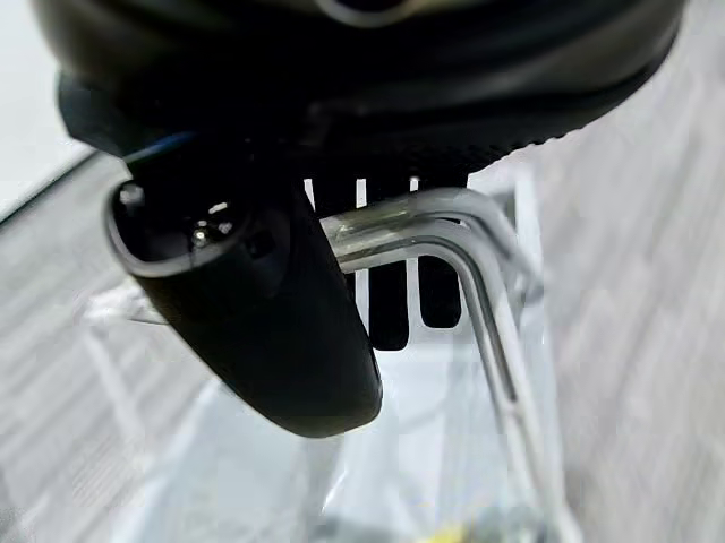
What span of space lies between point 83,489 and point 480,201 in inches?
39.40

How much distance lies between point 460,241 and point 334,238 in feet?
0.118

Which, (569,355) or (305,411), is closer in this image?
(305,411)

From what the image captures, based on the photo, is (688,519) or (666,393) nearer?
(688,519)

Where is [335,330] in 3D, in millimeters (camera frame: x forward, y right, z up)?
(72, -6, -10)

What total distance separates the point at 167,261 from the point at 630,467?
0.667 metres

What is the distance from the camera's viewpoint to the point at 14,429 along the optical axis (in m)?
0.866

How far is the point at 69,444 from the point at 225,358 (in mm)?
1051

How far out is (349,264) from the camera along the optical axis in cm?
10.1

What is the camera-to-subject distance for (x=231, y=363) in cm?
6.6

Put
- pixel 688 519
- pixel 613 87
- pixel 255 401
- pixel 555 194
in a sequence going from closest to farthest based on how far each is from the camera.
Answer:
pixel 613 87
pixel 255 401
pixel 688 519
pixel 555 194

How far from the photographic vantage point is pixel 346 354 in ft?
0.248

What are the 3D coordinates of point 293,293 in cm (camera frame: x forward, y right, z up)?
(6.2, -1.2, -0.2)

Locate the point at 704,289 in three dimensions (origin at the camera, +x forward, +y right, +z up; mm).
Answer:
(598, 602, -14)

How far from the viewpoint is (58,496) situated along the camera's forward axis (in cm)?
72.6

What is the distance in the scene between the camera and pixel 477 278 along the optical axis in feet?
0.327

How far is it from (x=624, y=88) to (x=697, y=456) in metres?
0.671

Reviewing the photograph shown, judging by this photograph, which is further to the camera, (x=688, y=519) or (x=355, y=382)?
(x=688, y=519)

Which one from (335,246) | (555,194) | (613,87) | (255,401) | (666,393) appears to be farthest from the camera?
(555,194)

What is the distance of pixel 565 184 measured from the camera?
80.6 centimetres

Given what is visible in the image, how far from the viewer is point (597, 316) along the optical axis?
621mm

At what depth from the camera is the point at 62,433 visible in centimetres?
81.6

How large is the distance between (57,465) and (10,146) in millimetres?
1342
